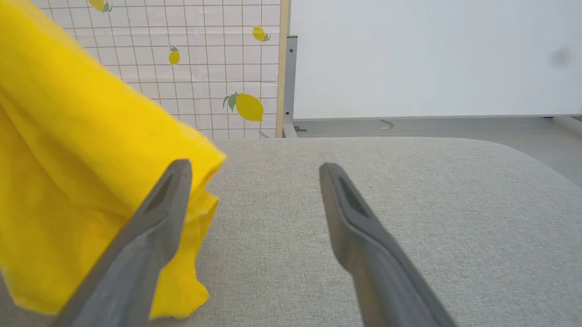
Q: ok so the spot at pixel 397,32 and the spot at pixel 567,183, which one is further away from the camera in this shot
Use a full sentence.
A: When the spot at pixel 397,32 and the spot at pixel 567,183 are compared by camera distance, the farther is the spot at pixel 397,32.
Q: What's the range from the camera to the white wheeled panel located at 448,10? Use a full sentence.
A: The distance from the camera to the white wheeled panel located at 448,10 is 1075 millimetres.
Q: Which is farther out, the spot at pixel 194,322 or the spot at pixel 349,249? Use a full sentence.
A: In this photo, of the spot at pixel 194,322 and the spot at pixel 349,249, the more distant one is the spot at pixel 194,322.
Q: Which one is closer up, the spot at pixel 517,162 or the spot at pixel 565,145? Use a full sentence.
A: Comparing the spot at pixel 517,162 and the spot at pixel 565,145, the smaller distance from the camera belongs to the spot at pixel 517,162.
